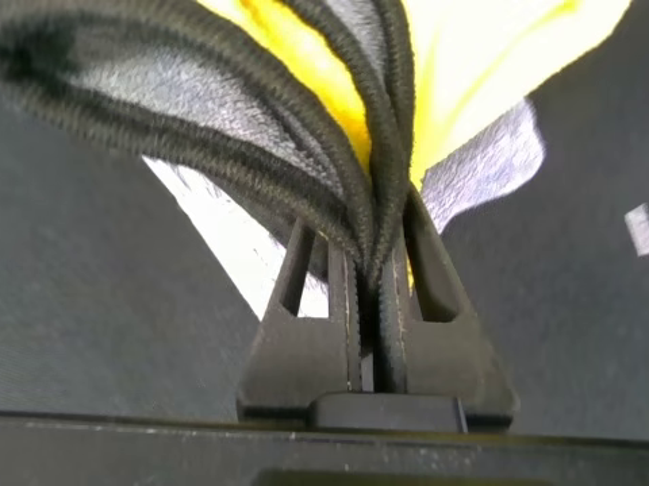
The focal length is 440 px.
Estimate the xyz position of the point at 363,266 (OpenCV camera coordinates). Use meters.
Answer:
(0.009, 0.005, 0.098)

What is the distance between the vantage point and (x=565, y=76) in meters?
0.227

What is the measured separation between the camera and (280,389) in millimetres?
76

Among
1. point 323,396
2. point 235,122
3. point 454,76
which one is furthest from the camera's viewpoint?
point 454,76

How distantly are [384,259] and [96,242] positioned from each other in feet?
0.564

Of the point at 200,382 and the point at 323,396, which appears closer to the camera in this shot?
the point at 323,396

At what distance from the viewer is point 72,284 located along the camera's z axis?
0.706 ft

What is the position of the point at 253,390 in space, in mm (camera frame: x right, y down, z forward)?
(-12, 26, 76)

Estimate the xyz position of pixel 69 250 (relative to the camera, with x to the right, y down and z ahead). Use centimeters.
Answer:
(-12.7, 0.4, 21.4)

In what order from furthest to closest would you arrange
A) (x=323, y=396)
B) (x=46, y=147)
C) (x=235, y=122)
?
1. (x=46, y=147)
2. (x=235, y=122)
3. (x=323, y=396)

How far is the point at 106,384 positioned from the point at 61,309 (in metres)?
0.044

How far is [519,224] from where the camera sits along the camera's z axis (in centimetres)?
23.1

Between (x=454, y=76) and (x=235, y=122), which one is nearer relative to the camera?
(x=235, y=122)

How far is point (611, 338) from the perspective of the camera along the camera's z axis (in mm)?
239

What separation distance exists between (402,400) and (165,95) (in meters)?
0.080

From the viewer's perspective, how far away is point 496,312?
0.764 ft

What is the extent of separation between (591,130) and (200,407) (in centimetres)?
25.0

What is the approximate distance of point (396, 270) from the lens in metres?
0.095

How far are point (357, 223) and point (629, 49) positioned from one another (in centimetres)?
22.2

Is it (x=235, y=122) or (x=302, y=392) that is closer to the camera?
(x=302, y=392)

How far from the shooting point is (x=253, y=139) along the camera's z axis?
0.100 meters

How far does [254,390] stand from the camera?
0.076 m

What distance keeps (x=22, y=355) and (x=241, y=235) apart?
128 millimetres
